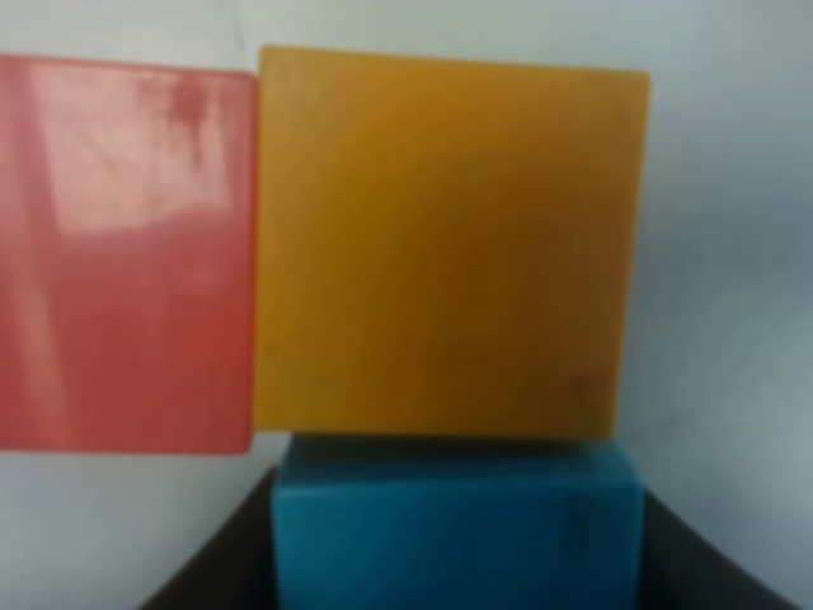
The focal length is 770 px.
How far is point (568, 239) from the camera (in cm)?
8.2
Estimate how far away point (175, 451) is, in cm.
8.4
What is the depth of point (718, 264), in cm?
12.2
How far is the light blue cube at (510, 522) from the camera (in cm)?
9.2
